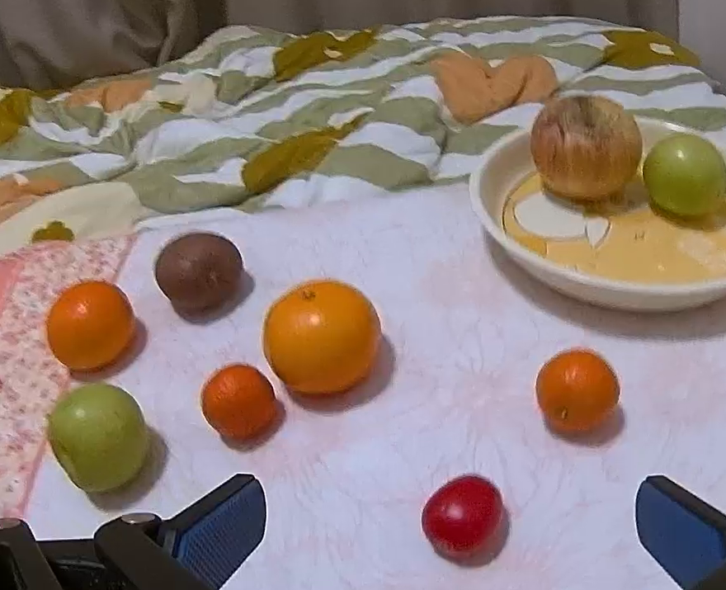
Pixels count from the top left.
please estimate depth for the point at [246, 281]
Measure in cm. -> ~39.0 cm
which one is more distant the point at [597, 367] or the point at [207, 387] -> the point at [207, 387]
what's the real distance the point at [436, 9] to the point at [246, 281]
Measure in cm. -> ~125.6 cm
The point at [207, 387] to the point at [170, 186], how far in cm? -> ~64.9 cm
Looking at this photo, what's the depth of the point at [170, 186] in cm? -> ~86.6 cm
